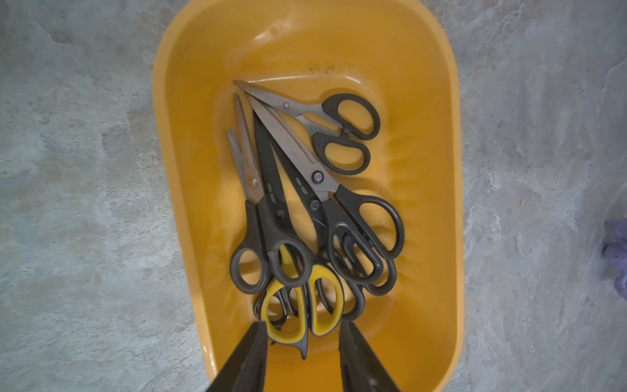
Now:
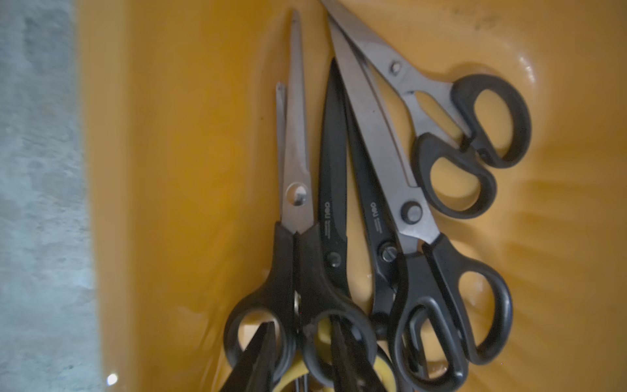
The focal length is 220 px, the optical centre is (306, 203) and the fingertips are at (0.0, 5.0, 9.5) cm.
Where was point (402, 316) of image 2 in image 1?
[329, 239]
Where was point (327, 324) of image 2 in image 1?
[286, 253]
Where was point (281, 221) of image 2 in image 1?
[248, 199]
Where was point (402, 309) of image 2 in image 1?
[328, 235]
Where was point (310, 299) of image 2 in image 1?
[269, 237]
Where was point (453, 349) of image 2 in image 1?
[368, 251]
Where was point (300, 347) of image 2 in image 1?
[270, 266]
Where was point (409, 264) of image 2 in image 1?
[324, 205]
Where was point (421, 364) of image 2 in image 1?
[361, 272]
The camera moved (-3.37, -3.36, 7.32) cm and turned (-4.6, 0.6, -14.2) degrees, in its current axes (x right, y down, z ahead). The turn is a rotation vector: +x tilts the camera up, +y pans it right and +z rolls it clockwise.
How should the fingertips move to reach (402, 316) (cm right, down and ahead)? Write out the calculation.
Match in image 1: (329, 239)
Lens distortion: small
With the camera's turn undone = (329, 239) rotated by (4.6, -0.6, 14.2) degrees = (319, 225)
Disparity in y = 225 − 316 = -91 px
Pixels from centre = 225 − 203 = 22 px
Depth = (focal length × move down − pixels from centre × move ahead) ÷ disparity = (220 × (-3.36) − 22 × 7.32) ÷ (-91) = (-739.2 − 161.04) ÷ (-91) = -900.24 ÷ (-91) = 9.9 cm
Right of the camera ≈ 4.3 cm
Down from the camera ≈ 4.8 cm
From the fingertips = (right, down, depth) − fingertips = (4.3, 4.8, 9.9) − (0.0, 5.0, 9.5) = (4.3, -0.2, 0.4) cm
Would closing now pinch that exact spot? maybe
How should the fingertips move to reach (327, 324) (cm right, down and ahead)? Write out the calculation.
Match in image 1: (286, 253)
Lens distortion: small
With the camera's turn undone = (286, 253) rotated by (4.6, -0.6, 14.2) degrees = (275, 228)
Disparity in y = 228 − 324 = -96 px
Pixels from centre = 228 − 203 = 25 px
Depth = (focal length × move down − pixels from centre × move ahead) ÷ disparity = (220 × (-3.36) − 25 × 7.32) ÷ (-96) = (-739.2 − 183) ÷ (-96) = -922.2 ÷ (-96) = 9.6 cm
Right of the camera ≈ 0.9 cm
Down from the camera ≈ 4.9 cm
From the fingertips = (right, down, depth) − fingertips = (0.9, 4.9, 9.6) − (0.0, 5.0, 9.5) = (0.9, -0.1, 0.1) cm
Would closing now pinch that exact spot? yes
